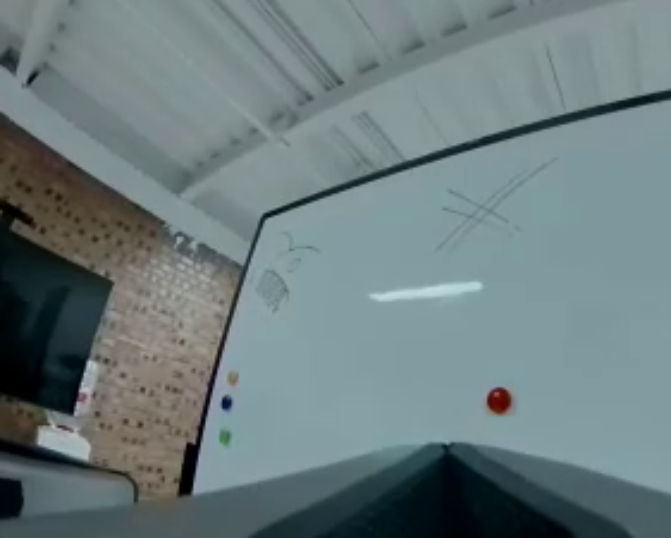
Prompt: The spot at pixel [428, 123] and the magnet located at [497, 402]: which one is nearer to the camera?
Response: the magnet located at [497, 402]

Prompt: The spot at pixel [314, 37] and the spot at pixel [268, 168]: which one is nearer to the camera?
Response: the spot at pixel [314, 37]

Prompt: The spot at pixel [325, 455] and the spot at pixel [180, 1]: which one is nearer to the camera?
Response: the spot at pixel [325, 455]

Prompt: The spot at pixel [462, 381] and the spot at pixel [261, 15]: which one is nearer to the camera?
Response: the spot at pixel [462, 381]

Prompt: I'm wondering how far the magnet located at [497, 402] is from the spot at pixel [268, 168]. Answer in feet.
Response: about 7.8ft

